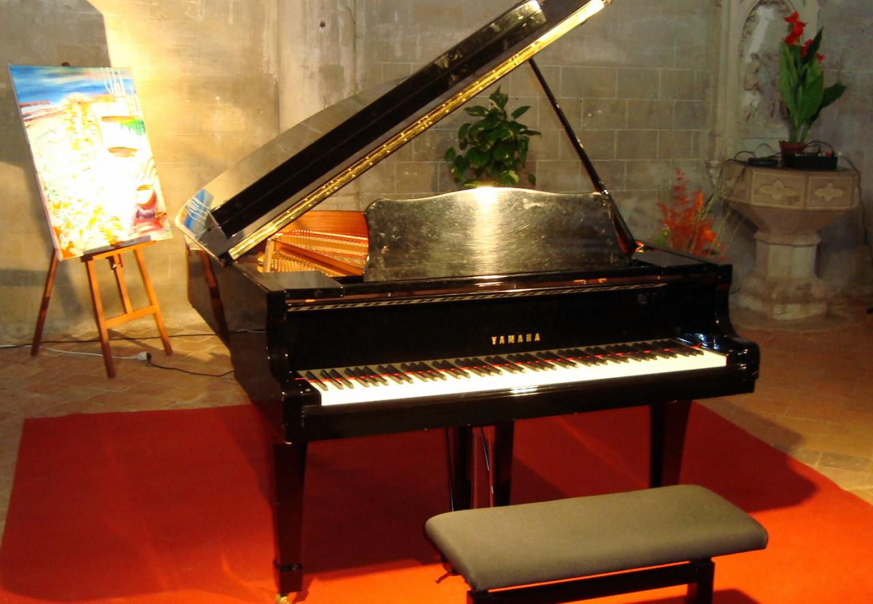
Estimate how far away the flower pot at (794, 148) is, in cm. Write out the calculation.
Endpoints: (779, 147), (805, 145)
Real span ~ 16.6 cm
Span in the image = sqrt((805 - 779)**2 + (147 - 145)**2) = 26 px
Focal length ~ 960 px
Depth = focal length * real span / span in the image = 960 * 16.6 / 26 = 612.9 cm
